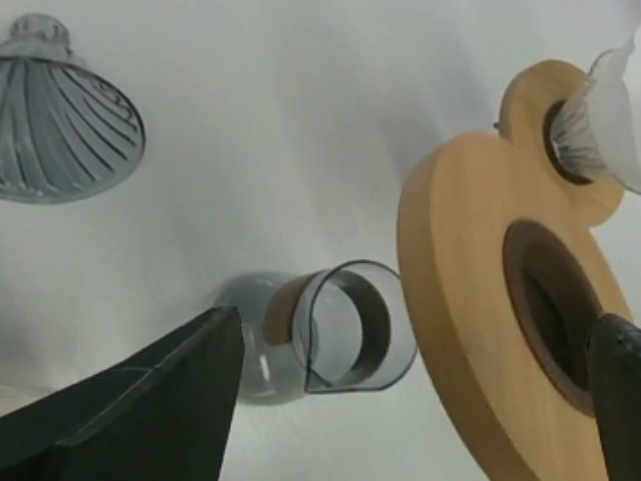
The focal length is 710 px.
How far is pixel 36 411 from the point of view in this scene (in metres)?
0.096

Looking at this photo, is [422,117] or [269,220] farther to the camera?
[422,117]

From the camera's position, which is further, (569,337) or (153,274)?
(153,274)

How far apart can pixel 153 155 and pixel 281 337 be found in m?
0.160

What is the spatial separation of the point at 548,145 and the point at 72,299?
31.4 centimetres

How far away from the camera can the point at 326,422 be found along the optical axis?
0.501 m

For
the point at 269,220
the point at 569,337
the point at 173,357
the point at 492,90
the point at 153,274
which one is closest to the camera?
the point at 173,357

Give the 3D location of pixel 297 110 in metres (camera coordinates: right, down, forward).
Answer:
(-0.016, -0.097, 0.533)

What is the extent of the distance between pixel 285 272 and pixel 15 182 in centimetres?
17.9

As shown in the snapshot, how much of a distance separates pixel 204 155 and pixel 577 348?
0.337 meters

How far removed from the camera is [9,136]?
42.9cm

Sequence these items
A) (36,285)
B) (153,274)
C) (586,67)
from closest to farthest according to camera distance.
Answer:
(36,285) → (153,274) → (586,67)

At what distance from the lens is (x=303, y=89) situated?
538mm

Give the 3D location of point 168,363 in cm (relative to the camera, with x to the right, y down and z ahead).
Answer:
(-2.4, 1.9, 11.4)

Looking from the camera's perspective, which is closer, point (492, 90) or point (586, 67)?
point (492, 90)

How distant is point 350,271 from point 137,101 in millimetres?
192

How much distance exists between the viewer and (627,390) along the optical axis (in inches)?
4.48

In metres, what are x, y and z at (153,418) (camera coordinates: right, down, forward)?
(-0.024, 0.026, 0.105)

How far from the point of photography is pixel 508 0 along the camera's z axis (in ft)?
2.206

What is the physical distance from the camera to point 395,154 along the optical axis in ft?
1.878

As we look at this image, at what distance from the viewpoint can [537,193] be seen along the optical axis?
0.718 feet

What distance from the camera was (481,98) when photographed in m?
0.633

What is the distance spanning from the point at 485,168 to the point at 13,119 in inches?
12.83
